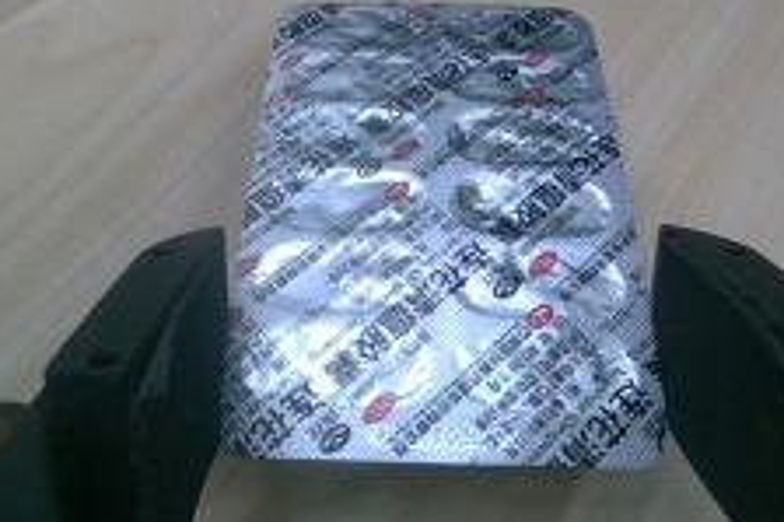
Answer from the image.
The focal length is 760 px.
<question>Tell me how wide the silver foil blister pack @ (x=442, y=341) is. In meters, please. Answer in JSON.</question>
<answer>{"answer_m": 0.051}</answer>
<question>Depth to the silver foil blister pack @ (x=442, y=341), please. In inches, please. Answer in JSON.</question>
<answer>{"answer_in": 3.6}</answer>
